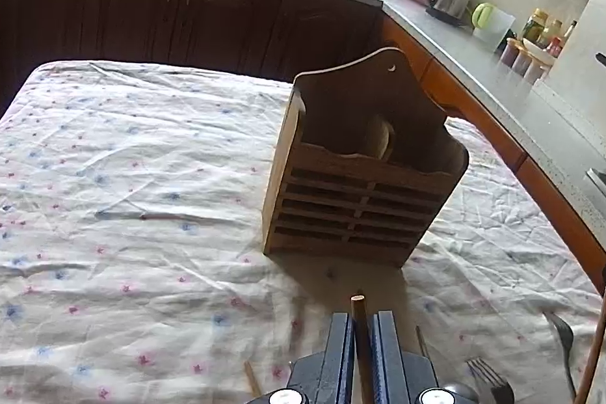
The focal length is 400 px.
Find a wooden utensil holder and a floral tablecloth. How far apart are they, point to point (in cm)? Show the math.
Wooden utensil holder: pixel (363, 177), depth ~ 31.1 cm
Floral tablecloth: pixel (84, 215), depth ~ 29.7 cm
Gap in the image plane ~ 24.7 cm
Depth gap = 31.1 - 29.7 = 1.4 cm
Total distance = sqrt(gap in the image plane**2 + depth gap**2) = sqrt(24.7**2 + 1.4**2) = 24.7 cm
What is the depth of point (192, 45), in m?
1.247
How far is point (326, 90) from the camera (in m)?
0.317
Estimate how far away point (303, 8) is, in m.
1.265
